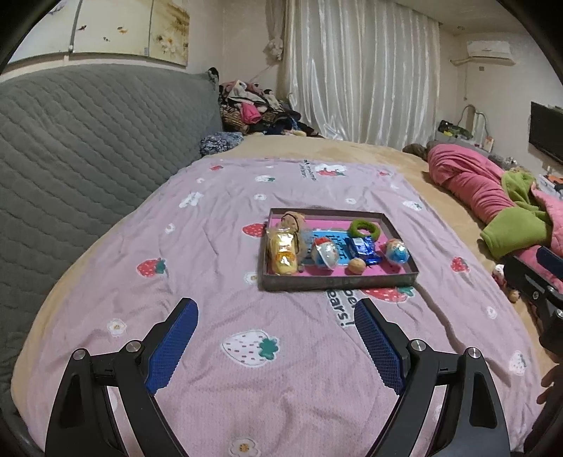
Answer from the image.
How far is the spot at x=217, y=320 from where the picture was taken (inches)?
approximately 12.1 inches
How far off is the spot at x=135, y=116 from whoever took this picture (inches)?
approximately 23.6 inches
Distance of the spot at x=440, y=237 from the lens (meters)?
approximately 0.493 meters
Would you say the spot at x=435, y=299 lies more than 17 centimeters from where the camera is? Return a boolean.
true
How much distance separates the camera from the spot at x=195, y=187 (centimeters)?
approximately 68.1 centimeters
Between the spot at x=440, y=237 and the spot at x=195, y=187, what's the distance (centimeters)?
approximately 78.3 centimeters
